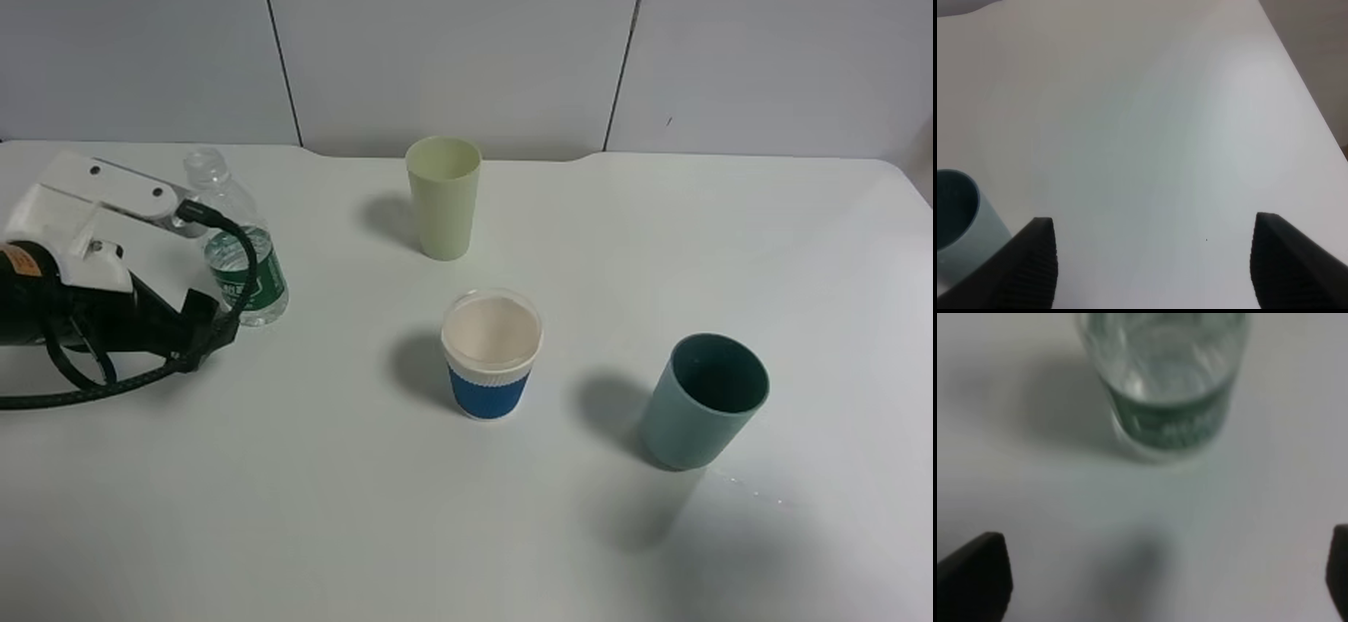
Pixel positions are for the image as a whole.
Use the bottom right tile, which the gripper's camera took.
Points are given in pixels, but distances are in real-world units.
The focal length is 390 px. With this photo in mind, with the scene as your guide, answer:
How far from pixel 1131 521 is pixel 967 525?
81mm

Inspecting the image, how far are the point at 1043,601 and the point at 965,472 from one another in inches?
3.00

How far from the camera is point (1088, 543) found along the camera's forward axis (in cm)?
18.8

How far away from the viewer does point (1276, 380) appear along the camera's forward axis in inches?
8.12

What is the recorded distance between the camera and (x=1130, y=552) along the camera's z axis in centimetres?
18.6

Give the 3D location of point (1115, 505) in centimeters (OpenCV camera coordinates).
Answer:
(-1.3, 2.0, 19.3)

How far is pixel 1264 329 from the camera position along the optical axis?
0.214 meters

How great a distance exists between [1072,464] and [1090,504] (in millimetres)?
23

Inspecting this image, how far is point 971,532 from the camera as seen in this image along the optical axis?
7.57 inches

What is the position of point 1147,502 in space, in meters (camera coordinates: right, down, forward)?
(0.003, 0.018, 0.192)

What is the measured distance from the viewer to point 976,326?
224 mm

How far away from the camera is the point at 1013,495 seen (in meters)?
0.197

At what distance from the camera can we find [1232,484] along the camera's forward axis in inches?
7.58

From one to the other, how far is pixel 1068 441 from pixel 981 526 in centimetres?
5.9
